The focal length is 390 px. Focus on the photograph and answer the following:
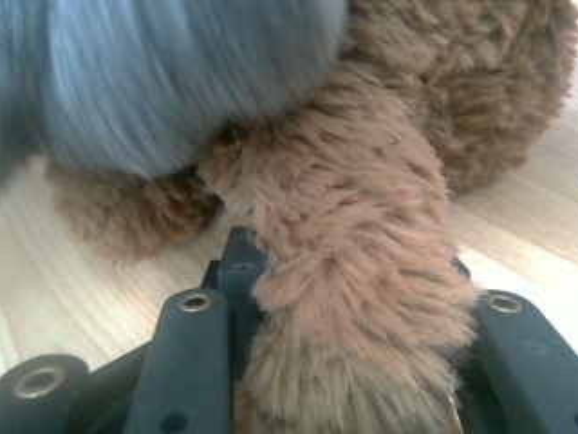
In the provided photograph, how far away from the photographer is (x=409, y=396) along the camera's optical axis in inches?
2.45

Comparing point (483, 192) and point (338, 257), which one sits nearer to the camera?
point (338, 257)

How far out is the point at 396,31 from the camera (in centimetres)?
7.6

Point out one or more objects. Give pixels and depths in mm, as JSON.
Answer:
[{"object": "furry limb", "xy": [351, 245], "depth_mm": 72}]

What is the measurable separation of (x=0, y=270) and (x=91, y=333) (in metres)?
0.06

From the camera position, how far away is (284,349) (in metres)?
0.07

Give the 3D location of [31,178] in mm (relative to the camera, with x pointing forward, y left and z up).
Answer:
(194, 128, 19)

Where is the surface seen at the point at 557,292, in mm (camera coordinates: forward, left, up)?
(114, -79, -22)

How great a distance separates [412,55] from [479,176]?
0.207 ft

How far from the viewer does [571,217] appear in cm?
12.5

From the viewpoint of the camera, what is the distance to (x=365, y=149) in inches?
3.00

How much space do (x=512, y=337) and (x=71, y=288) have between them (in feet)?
0.49

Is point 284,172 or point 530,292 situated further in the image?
point 530,292

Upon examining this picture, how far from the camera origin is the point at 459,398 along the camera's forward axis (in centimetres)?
6.7

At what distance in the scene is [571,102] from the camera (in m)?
0.15

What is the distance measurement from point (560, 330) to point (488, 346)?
2.53 inches

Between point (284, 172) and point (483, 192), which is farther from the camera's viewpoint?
point (483, 192)

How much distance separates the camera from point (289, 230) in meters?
0.07
